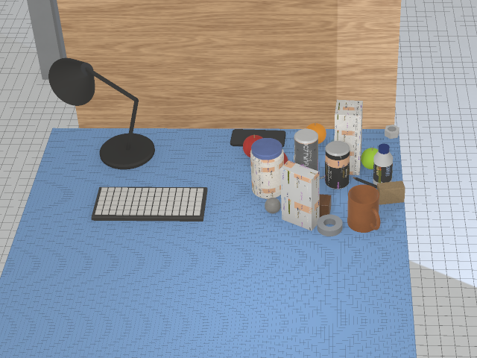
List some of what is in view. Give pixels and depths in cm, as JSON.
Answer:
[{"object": "bottle", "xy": [382, 165], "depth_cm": 283.9}, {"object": "keyboard", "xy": [150, 203], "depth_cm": 285.4}]

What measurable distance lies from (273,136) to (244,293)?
25.06 inches

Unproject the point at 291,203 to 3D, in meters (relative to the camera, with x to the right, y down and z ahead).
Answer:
(0.138, 0.065, 2.747)

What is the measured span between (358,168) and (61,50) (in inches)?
80.78

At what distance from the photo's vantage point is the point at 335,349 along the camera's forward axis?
8.014 ft

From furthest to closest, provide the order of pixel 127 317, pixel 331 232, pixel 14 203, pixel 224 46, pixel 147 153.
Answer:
pixel 14 203, pixel 224 46, pixel 147 153, pixel 331 232, pixel 127 317

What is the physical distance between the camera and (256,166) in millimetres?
2811

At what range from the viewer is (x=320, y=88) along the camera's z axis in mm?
3396

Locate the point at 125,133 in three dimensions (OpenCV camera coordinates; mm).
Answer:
(-332, -132, 3107)

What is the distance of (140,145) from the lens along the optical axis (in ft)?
10.043

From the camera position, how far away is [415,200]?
3.882 metres

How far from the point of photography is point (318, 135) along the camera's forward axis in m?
3.015

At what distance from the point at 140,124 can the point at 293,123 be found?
0.511m

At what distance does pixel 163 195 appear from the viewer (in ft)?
9.444

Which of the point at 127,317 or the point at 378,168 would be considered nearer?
the point at 127,317

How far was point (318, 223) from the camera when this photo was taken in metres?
2.757

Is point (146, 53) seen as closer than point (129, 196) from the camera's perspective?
No

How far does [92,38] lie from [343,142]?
95.2cm
